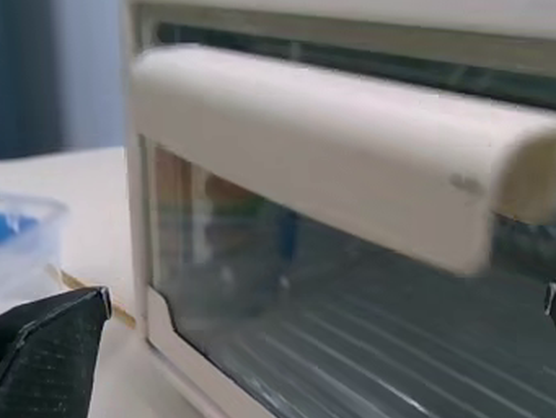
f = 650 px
- the point at [323, 22] z distance from camera (millimeters): 187
- far object the point at [364, 35] vs the point at [442, 173]: point at [364, 35]
- viewer distance to the point at [212, 38] (millimeters): 244
